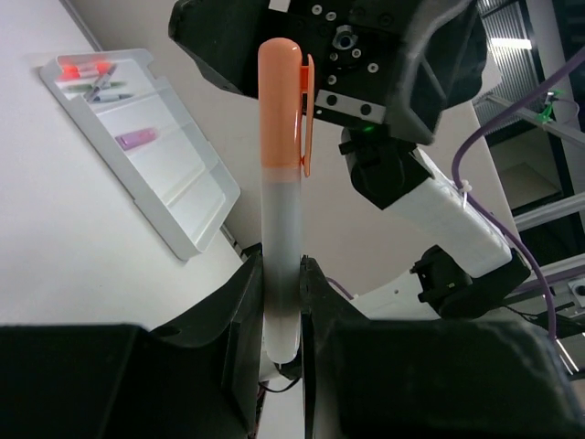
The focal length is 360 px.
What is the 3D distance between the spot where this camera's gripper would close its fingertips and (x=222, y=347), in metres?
0.088

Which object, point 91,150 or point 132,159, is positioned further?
point 132,159

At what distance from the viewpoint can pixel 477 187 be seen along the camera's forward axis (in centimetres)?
77.5

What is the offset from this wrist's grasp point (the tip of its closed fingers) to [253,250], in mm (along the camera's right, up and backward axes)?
(-98, -56, -739)

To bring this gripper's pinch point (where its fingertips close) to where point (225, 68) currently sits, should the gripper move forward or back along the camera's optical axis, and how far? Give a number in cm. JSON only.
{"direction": "forward", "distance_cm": 2.0}

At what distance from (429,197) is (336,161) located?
450mm

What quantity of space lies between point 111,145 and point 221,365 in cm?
55.2

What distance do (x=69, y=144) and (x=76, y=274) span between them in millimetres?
190

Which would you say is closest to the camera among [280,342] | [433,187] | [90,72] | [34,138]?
[280,342]

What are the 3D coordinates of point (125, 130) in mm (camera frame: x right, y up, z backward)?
(-291, 153, -608)

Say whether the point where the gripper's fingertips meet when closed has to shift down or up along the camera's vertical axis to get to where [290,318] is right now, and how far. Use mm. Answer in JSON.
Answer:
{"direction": "down", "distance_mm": 19}

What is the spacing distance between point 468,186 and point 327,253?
0.533 metres

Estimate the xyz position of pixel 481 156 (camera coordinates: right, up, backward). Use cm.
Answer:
(38.8, 13.2, -74.5)

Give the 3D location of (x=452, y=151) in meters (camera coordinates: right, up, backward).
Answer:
(0.320, 0.141, -0.732)

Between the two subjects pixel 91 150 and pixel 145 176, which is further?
pixel 145 176

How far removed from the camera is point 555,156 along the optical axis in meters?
3.554

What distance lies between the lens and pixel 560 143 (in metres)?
3.454

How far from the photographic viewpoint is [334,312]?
3.40 inches

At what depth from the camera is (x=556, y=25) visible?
10.015ft

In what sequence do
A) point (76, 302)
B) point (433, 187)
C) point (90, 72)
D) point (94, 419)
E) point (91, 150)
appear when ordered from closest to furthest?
1. point (94, 419)
2. point (433, 187)
3. point (76, 302)
4. point (91, 150)
5. point (90, 72)

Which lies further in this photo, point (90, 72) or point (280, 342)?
point (90, 72)

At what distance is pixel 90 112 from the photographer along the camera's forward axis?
1.666 feet

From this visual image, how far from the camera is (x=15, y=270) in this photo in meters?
0.370

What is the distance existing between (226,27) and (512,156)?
423.5 centimetres

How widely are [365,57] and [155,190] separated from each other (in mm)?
506

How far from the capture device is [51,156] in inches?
18.12

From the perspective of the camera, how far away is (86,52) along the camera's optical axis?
0.598m
